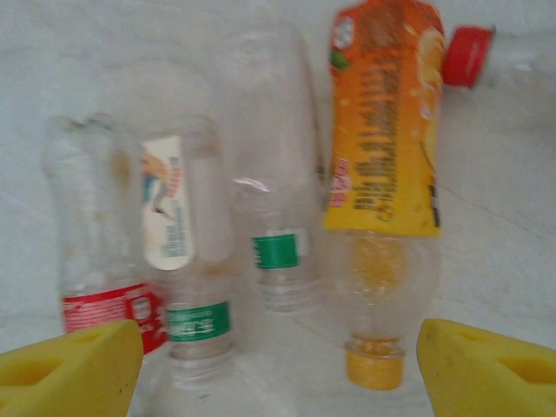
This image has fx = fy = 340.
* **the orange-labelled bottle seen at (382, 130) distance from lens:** 16.6 centimeters
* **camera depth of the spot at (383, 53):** 16.7 centimeters
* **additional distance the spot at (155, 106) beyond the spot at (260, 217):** 7.9 centimeters
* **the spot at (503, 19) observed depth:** 21.0 centimeters
